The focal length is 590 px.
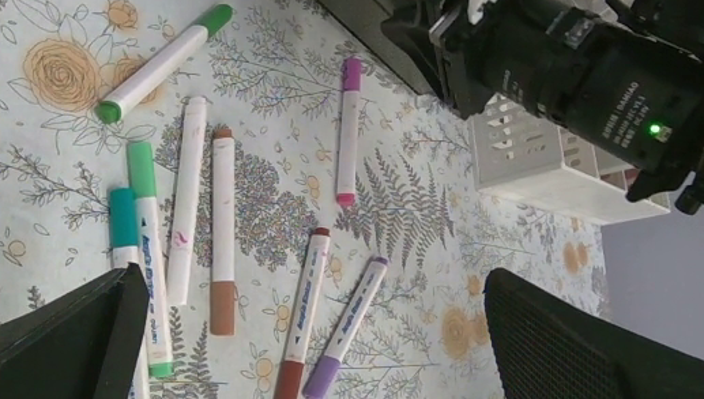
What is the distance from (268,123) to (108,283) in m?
0.28

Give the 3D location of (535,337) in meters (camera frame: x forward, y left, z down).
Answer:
(0.115, -0.035, 0.027)

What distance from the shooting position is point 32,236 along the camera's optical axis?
265mm

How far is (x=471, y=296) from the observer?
540 millimetres

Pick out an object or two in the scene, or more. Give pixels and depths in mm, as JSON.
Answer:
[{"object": "markers", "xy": [224, 209], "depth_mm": 341}]

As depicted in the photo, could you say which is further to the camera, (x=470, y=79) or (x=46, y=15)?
(x=470, y=79)

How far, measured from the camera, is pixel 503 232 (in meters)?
0.61

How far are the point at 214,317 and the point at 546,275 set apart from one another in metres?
0.45

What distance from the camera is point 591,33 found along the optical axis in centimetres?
29.6

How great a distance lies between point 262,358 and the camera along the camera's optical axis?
0.35 metres

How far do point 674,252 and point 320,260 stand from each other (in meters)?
0.63

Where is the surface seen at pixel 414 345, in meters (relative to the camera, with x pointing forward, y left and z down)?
(0.463, -0.048, 0.114)

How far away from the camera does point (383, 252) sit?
45.9 centimetres

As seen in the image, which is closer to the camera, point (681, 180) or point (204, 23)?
point (681, 180)

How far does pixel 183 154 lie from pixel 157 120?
0.079 feet

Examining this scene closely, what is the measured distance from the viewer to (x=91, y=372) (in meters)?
0.11

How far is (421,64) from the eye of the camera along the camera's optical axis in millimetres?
373

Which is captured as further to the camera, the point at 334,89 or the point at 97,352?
the point at 334,89
